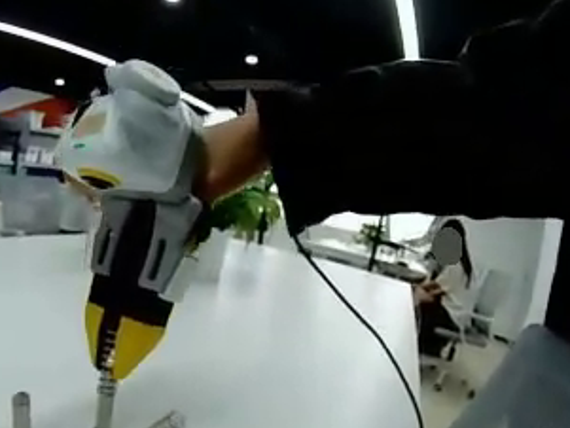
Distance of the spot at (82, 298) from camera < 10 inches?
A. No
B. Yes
A. No
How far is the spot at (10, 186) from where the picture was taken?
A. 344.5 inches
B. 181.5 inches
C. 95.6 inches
C. 95.6 inches
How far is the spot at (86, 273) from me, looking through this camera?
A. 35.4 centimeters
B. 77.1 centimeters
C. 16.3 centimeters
B. 77.1 centimeters
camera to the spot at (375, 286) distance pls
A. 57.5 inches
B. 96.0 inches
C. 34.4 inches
A. 57.5 inches
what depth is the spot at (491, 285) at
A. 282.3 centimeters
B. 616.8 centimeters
A. 282.3 centimeters
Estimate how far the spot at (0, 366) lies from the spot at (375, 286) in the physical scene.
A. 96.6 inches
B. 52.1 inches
B. 52.1 inches
